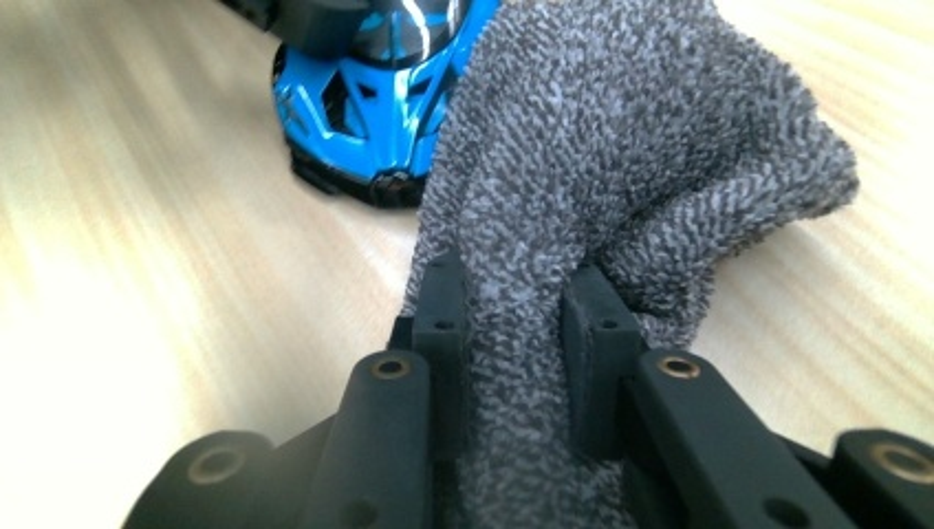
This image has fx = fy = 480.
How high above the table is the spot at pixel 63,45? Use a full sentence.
Measured up from the table, the spot at pixel 63,45 is at 0.000 meters.

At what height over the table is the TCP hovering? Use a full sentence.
To bring its tips level with the table, the hand must descend 0.018 meters.

